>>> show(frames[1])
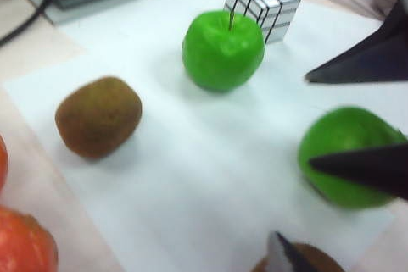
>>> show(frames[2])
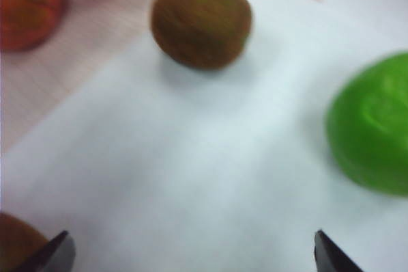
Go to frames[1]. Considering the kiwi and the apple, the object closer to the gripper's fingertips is the kiwi.
